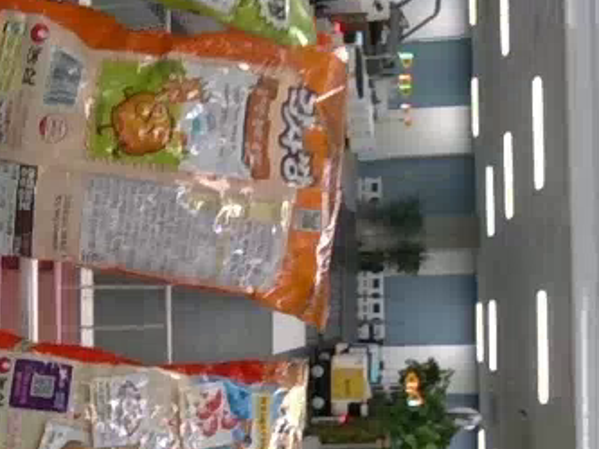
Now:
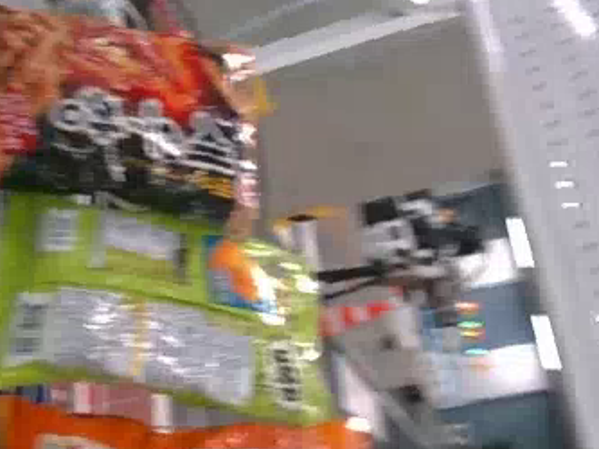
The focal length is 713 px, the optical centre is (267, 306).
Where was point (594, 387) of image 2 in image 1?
[589, 38]
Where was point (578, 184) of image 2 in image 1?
out of view
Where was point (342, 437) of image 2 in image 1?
[326, 64]
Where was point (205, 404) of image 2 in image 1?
[184, 5]
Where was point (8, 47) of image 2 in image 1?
out of view
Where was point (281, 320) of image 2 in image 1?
out of view
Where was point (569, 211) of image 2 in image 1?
out of view
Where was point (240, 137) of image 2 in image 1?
out of view
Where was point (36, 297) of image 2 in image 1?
out of view
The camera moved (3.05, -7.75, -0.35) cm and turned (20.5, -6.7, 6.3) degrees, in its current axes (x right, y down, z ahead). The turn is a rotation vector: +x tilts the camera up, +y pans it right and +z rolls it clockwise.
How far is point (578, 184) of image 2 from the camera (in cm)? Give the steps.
Match in image 1: out of view, so can't triangulate
Depth by eye ≈ 46.2 cm
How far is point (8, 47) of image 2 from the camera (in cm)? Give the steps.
Match in image 1: out of view, so can't triangulate
Depth by eye ≈ 48.5 cm
